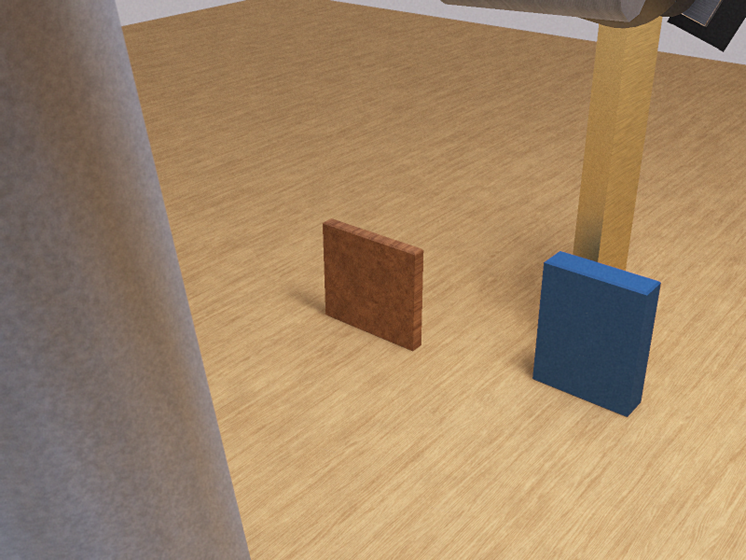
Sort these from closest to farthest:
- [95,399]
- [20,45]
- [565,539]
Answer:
1. [20,45]
2. [95,399]
3. [565,539]

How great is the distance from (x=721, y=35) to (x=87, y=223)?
0.455 metres

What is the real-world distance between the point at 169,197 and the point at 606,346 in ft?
5.225

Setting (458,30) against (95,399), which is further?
(458,30)

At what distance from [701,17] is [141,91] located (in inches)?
144.88

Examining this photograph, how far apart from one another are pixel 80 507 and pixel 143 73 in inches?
168.26

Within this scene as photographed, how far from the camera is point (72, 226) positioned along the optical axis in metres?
0.113

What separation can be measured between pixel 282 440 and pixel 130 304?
1.650 m

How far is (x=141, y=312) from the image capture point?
5.04 inches

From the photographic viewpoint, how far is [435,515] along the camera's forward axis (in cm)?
155.2

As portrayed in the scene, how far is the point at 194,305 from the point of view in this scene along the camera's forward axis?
2212mm

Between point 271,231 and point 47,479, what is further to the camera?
point 271,231

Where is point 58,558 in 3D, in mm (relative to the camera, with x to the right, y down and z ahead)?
(-49, 43, 137)

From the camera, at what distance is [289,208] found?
274.5 centimetres

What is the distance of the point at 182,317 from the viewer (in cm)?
14.2

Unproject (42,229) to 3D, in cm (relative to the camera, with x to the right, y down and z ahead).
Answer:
(-4.1, -0.6, 10.9)

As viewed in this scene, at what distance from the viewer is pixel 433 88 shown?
12.842 feet

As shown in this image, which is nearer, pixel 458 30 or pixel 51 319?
pixel 51 319

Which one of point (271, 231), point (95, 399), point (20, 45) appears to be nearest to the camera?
point (20, 45)

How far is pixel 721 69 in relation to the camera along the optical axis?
164.15 inches

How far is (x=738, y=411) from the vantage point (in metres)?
1.817

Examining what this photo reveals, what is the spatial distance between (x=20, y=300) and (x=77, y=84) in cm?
2.8

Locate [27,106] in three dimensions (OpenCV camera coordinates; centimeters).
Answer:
(-4.0, -2.0, 10.3)
